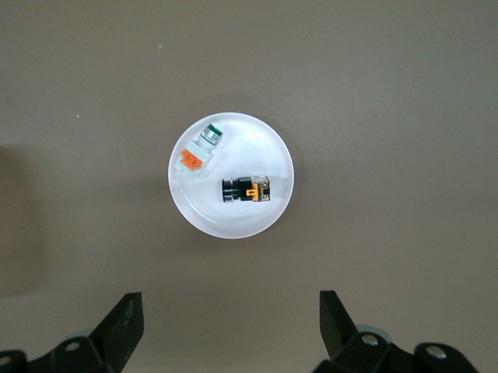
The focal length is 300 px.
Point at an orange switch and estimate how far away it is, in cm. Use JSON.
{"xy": [246, 189], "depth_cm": 41.9}
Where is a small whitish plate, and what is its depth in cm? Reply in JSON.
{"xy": [233, 221], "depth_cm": 46.1}
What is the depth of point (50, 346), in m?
0.531
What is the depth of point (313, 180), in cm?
44.4
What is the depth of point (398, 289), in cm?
45.6
